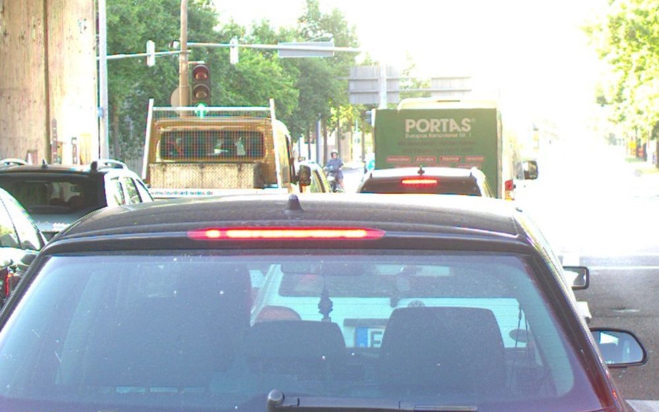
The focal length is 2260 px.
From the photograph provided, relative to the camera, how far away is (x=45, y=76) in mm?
33030

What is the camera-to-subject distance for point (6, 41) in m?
30.8

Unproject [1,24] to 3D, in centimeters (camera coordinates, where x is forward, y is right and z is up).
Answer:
(3059, -444, 244)

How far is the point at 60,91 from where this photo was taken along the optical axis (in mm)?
34012

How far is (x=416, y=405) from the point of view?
4.49 m

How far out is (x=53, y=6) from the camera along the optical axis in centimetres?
3373

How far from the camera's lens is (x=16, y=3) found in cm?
3137

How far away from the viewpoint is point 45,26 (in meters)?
33.1

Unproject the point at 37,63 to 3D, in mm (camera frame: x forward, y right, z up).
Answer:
(32585, -4222, 2036)

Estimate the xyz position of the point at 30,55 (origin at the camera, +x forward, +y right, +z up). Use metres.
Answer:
(32.18, -4.25, 2.14)

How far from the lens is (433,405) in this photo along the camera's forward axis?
14.7ft

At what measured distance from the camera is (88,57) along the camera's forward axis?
36081 millimetres
